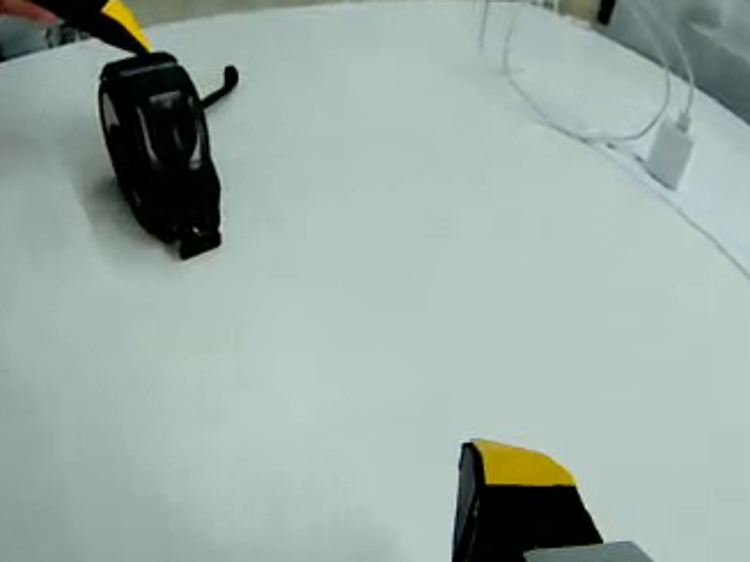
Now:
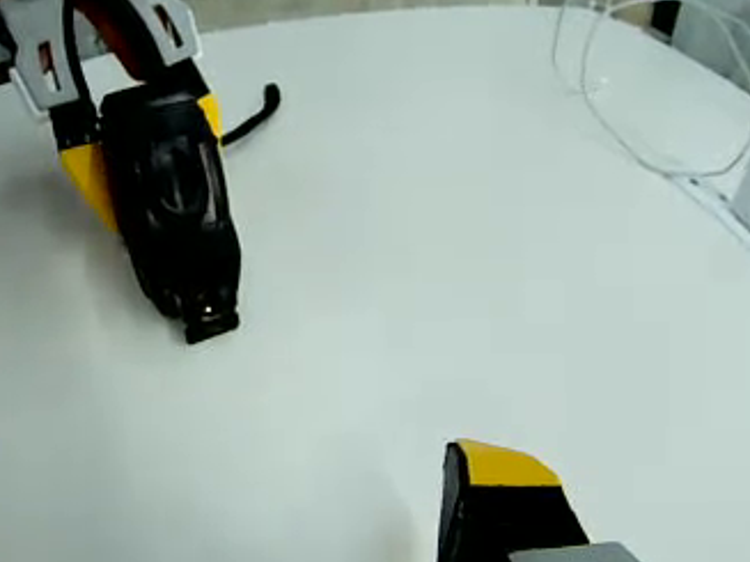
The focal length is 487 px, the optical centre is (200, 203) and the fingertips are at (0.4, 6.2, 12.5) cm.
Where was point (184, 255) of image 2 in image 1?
[173, 188]
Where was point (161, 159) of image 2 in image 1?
[161, 104]
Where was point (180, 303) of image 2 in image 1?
[174, 223]
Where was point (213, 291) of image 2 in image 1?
[199, 216]
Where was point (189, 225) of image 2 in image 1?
[180, 162]
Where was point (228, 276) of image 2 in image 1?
[210, 205]
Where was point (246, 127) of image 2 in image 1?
[210, 100]
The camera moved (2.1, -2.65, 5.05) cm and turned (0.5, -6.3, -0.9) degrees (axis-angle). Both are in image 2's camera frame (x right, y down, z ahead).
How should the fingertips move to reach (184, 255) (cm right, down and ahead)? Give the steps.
In image 1: (173, 188)
Lens distortion: small
Corrected for the turn = (173, 188) rotated by (-0.5, 6.3, 0.9) degrees = (227, 192)
Parallax in y = 192 - 255 = -63 px
Pixels from centre = 192 - 203 = -11 px
Depth = (focal length * move down - pixels from centre * move ahead) / parallax = (487 * (-2.65) - (-11) * 5.05) / (-63) = (-1290.55 - (-55.55)) / (-63) = -1235 / (-63) = 19.6 cm
Right of the camera = (x - centre x) * depth / focal length = (184 - 200) * 19.6 / 487 = -0.6 cm
Down from the camera = (y - centre y) * depth / focal length = (255 - 203) * 19.6 / 487 = 2.1 cm
Offset = (right, down, depth) - fingertips = (-0.6, 2.1, 19.6) - (0.4, 6.2, 12.5) = (-1.0, -4.1, 7.1) cm
Would closing now pinch that exact spot? no
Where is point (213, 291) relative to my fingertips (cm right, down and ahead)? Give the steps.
In image 1: (199, 216)
Lens distortion: small
Corrected for the turn = (199, 216) rotated by (-0.5, 6.3, 0.9) degrees = (253, 221)
Parallax in y = 221 - 291 = -70 px
Pixels from centre = 221 - 203 = 18 px
Depth = (focal length * move down - pixels from centre * move ahead) / parallax = (487 * (-2.65) - 18 * 5.05) / (-70) = (-1290.55 - 90.9) / (-70) = -1381.45 / (-70) = 19.7 cm
Right of the camera = (x - centre x) * depth / focal length = (213 - 200) * 19.7 / 487 = 0.5 cm
Down from the camera = (y - centre y) * depth / focal length = (291 - 203) * 19.7 / 487 = 3.6 cm
Offset = (right, down, depth) - fingertips = (0.5, 3.6, 19.7) - (0.4, 6.2, 12.5) = (0.1, -2.6, 7.2) cm
Would closing now pinch that exact spot? no
